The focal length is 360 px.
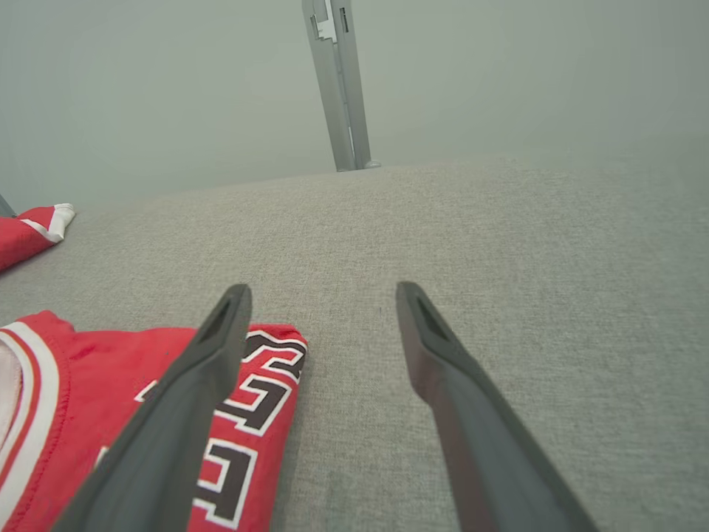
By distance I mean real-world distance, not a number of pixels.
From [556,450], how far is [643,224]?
0.582ft

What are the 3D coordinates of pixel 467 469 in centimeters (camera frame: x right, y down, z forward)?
(2.0, 3.6, 6.6)

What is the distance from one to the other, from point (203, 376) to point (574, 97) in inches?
26.86

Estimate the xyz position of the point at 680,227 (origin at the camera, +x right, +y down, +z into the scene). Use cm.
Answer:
(20.7, -2.4, 24.9)

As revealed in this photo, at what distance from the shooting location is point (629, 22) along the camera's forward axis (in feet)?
1.668

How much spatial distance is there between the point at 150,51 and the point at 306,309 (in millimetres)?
629

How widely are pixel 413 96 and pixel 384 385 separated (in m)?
0.551

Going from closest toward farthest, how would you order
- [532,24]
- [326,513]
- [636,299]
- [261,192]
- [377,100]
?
[326,513] < [636,299] < [261,192] < [532,24] < [377,100]

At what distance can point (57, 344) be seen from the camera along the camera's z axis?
0.193 meters

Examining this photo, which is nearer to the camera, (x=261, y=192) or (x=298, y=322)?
(x=298, y=322)

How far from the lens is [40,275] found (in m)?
0.325

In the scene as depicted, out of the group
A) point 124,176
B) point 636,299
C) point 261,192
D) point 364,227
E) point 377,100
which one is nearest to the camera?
point 636,299

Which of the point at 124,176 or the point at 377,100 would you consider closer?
the point at 377,100

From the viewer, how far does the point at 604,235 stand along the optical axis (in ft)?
0.828

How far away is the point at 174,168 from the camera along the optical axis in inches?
28.91

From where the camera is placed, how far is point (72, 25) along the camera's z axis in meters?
0.569

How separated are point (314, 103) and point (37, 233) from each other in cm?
46.5

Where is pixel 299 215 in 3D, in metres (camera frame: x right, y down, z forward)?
(-0.051, -0.047, 0.331)

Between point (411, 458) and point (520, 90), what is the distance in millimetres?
597

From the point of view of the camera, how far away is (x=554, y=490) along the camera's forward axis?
5.9cm

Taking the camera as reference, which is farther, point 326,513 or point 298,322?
point 298,322

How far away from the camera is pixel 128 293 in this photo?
10.85 inches

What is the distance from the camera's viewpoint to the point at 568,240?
0.827 ft
